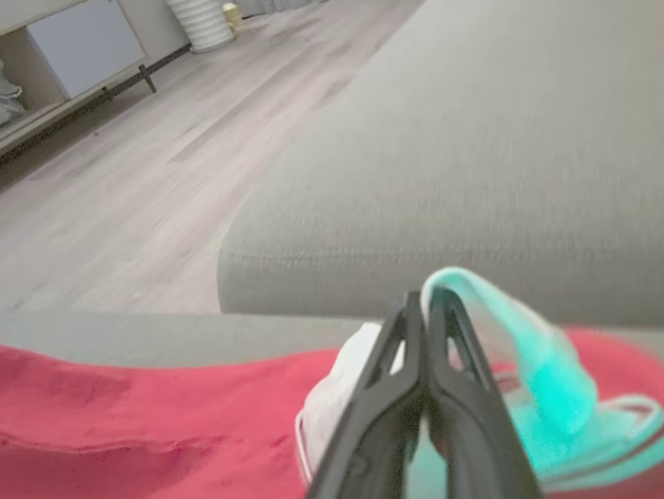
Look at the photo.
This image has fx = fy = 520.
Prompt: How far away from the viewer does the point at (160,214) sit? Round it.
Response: The camera is 5 feet from the point at (160,214).

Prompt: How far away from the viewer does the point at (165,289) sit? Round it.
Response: The camera is 4 feet from the point at (165,289).

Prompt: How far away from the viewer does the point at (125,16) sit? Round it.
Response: The camera is 9 feet from the point at (125,16).

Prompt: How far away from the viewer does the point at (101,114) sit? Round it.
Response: The camera is 9 feet from the point at (101,114).

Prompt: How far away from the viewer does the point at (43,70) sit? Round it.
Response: The camera is 8 feet from the point at (43,70).

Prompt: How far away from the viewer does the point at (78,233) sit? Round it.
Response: The camera is 5 feet from the point at (78,233).

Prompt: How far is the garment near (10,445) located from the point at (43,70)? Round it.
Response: It comes to 8 feet.

